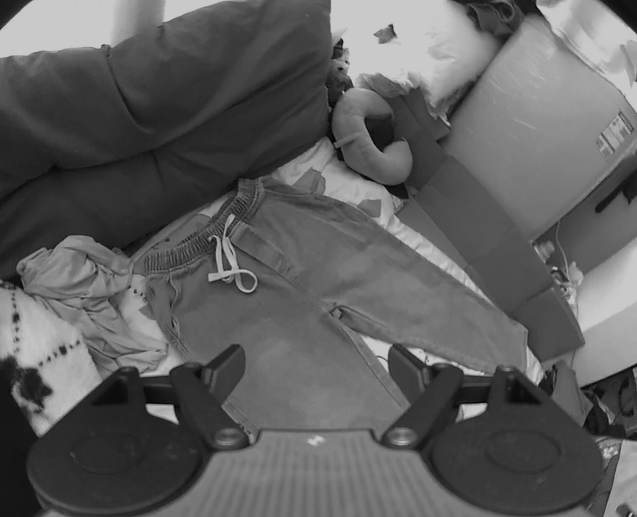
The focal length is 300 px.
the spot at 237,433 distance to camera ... 0.061 m
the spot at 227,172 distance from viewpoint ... 0.594 m
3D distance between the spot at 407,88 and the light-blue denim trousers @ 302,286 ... 0.632 m
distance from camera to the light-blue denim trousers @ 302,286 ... 0.597 m
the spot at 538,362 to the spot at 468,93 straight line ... 0.873 m
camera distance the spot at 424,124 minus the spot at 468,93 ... 0.123 m
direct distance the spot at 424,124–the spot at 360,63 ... 0.267 m
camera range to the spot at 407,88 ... 0.687 m
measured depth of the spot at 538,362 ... 0.734 m
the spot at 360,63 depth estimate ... 0.687 m
